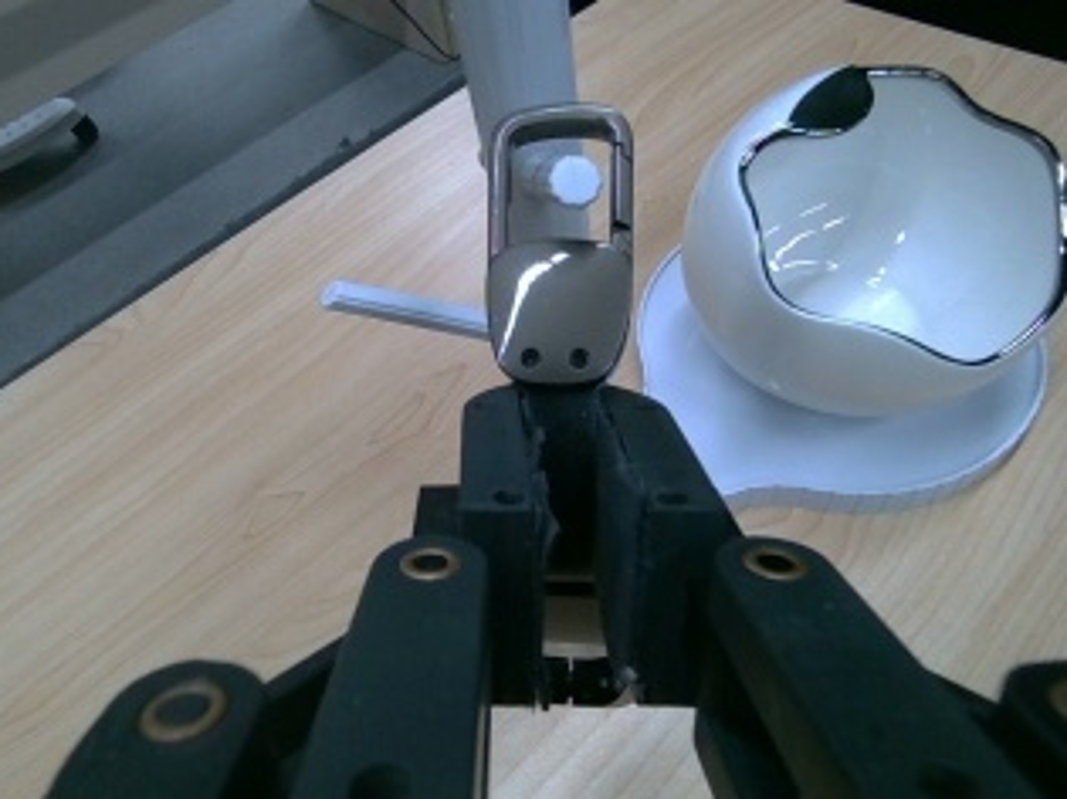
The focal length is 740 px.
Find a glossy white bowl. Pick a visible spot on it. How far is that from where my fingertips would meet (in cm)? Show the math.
Where the fingertips would meet: pixel (547, 455), depth ≈ 11.4 cm
Glossy white bowl: pixel (875, 228), depth ≈ 31.5 cm
Forward = object depth - fingertip depth = 31.5 - 11.4 = 20.1 cm
Right of the fingertips ≈ 15.9 cm
Down from the fingertips ≈ -8.4 cm
Distance = √(forward² + right² + down²) = √(20.1² + 15.9² + (-8.4)²) = 27.0 cm
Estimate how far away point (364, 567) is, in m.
0.309
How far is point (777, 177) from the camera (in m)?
0.302
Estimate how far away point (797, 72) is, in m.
0.454
